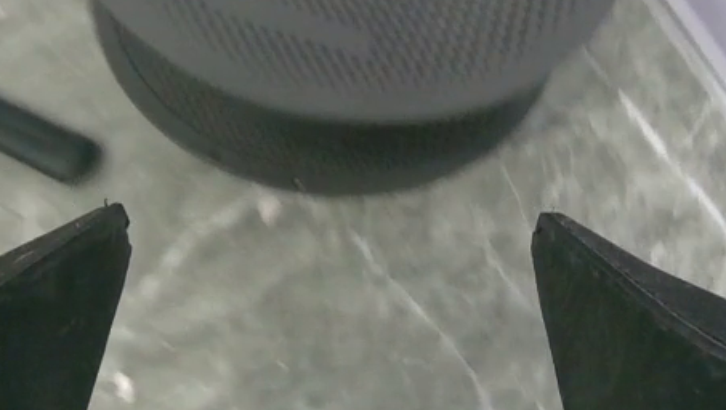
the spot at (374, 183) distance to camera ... 26 centimetres.
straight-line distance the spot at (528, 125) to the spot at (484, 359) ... 9 centimetres.
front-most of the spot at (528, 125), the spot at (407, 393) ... The spot at (407, 393).
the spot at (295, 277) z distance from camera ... 24 centimetres.
